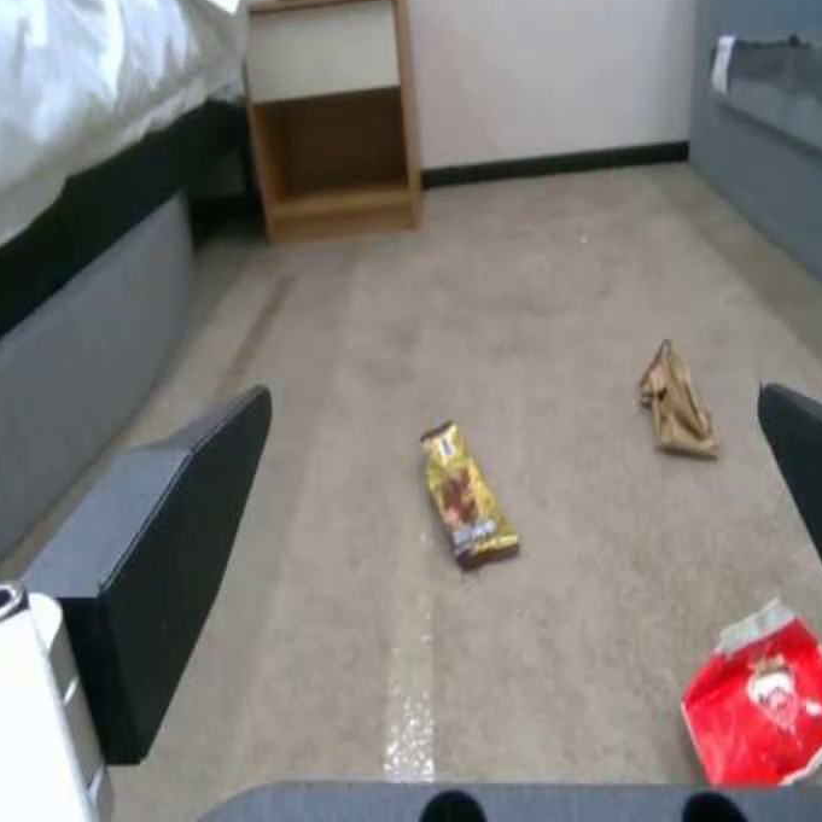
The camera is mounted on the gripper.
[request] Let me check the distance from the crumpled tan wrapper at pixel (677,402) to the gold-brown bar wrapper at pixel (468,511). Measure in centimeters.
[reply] 30.9 centimeters.
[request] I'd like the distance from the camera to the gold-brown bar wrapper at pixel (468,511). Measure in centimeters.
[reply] 69.3 centimeters.
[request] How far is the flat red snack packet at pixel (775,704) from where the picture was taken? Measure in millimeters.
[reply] 454 millimeters.
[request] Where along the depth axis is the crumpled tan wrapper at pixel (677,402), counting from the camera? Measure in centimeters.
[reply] 78.8 centimeters.
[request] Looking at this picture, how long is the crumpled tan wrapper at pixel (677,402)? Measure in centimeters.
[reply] 14.3 centimeters.
